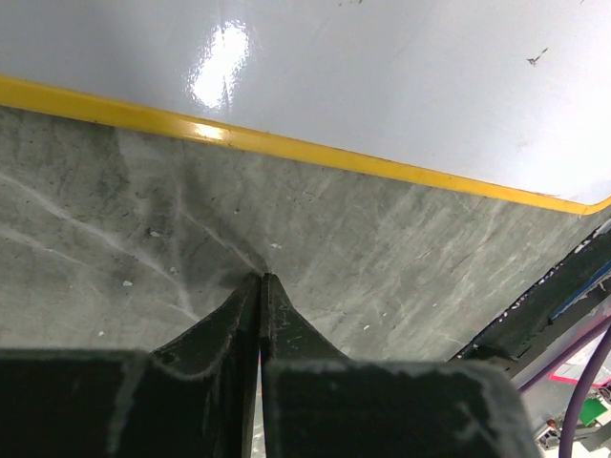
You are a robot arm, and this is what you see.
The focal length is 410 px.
[INFO] camera-to-surface at (200, 73) distance: 9.6 cm
[INFO] the surface at (323, 225) ↔ the surface at (200, 73) distance: 7.1 cm
[INFO] measured distance the surface at (272, 218) to the surface at (240, 52): 5.4 cm
[INFO] true distance the surface at (218, 83) to the surface at (76, 316): 8.4 cm
[INFO] the surface at (323, 225) depth from viewpoint: 14.8 cm
